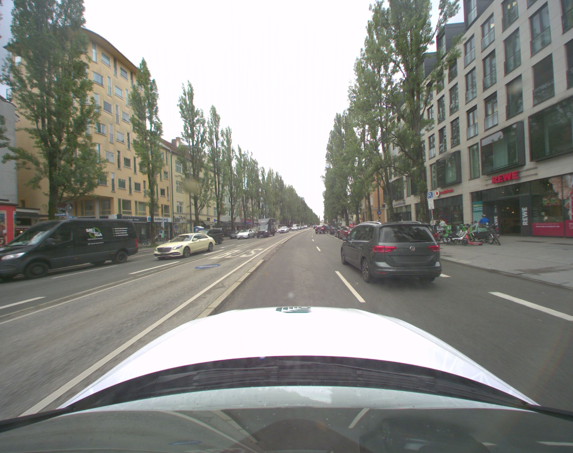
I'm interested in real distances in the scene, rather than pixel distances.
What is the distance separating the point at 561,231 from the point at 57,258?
92.2ft

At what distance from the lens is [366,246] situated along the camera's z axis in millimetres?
5605

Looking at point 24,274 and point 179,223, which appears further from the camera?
point 179,223

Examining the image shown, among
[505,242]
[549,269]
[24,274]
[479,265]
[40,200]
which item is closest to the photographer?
[549,269]

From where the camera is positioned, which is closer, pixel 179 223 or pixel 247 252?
pixel 247 252

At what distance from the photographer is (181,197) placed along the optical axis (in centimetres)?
4029

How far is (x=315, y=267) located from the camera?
26.3 feet

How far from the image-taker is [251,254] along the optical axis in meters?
12.0

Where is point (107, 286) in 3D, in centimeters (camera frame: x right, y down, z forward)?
(-512, 170, 599)

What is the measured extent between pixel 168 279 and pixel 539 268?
11150mm

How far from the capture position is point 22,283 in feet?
27.1

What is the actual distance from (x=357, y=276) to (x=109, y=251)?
13.4 metres

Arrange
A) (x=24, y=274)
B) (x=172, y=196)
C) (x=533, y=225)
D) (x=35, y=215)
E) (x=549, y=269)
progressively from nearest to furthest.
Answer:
(x=549, y=269) < (x=24, y=274) < (x=533, y=225) < (x=35, y=215) < (x=172, y=196)

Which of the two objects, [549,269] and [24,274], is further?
[24,274]

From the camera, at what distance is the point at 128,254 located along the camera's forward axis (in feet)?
43.3

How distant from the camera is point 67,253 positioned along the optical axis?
1007cm

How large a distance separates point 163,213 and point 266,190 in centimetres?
4483

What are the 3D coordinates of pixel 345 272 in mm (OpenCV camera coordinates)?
(1786, 1514, 6930)

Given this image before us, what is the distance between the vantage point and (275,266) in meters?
8.26

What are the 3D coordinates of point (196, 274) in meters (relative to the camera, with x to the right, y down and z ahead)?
(-3.05, 1.58, 6.94)

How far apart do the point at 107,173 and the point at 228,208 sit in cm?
3207

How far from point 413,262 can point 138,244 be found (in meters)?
15.5

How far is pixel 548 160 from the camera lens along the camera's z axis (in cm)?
1398
